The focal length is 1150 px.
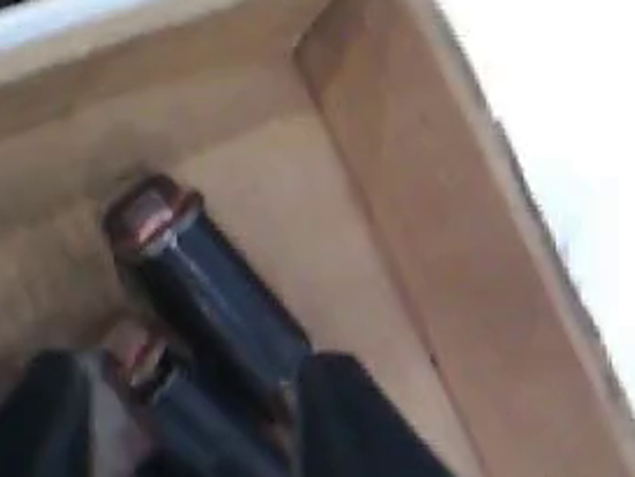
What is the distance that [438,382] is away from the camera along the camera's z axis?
0.243 meters

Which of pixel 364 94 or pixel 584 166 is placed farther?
pixel 584 166

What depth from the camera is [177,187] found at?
210 millimetres

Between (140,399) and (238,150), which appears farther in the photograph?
(238,150)

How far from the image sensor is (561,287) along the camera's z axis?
21.5cm

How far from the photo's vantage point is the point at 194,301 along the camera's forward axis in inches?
8.12

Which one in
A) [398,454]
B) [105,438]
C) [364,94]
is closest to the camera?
[398,454]

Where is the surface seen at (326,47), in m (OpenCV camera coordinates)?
(0.002, -0.037, 0.225)

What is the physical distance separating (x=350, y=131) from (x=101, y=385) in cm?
7.1

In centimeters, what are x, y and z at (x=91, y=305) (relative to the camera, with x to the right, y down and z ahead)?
(-4.2, 1.3, 21.5)

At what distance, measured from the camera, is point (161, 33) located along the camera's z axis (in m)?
0.191

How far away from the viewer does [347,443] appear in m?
0.098

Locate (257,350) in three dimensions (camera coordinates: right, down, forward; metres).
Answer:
(-0.011, 0.020, 0.211)

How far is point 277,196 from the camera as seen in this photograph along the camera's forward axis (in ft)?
0.770

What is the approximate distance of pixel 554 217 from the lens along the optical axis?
0.266 m

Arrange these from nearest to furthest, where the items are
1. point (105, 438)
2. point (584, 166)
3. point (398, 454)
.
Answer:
point (398, 454)
point (105, 438)
point (584, 166)

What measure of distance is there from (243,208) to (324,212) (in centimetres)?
1.8

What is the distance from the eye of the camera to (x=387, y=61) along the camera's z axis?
0.217 meters

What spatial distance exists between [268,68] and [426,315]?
0.192 feet

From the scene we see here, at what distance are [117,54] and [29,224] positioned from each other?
1.61 inches

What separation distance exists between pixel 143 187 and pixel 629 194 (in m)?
0.121

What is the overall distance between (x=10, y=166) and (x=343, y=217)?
0.069m
